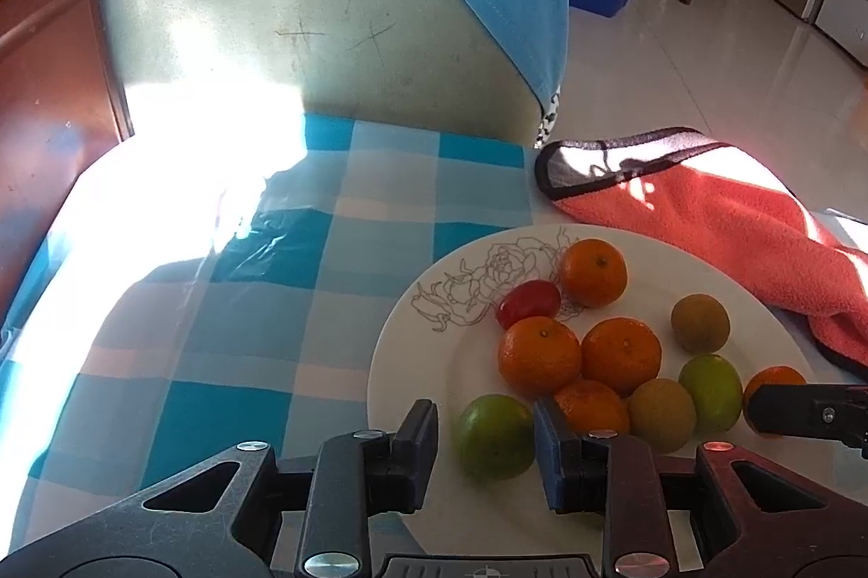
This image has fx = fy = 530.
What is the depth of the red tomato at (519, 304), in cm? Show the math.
Real size ~ 2.9 cm
Endpoints: (497, 310), (560, 294)
Size in the image = sqrt((560 - 497)**2 + (310 - 294)**2) = 65 px
Distance = focal length * real size / size in the image = 530 * 2.9 / 65 = 23.6 cm
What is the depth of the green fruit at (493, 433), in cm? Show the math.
Real size ~ 3.0 cm
Endpoints: (488, 395), (500, 480)
Size in the image = sqrt((500 - 488)**2 + (480 - 395)**2) = 86 px
Distance = focal length * real size / size in the image = 530 * 3.0 / 86 = 18.5 cm
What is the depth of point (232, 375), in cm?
20.2
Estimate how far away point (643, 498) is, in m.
0.079
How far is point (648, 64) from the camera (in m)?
1.325
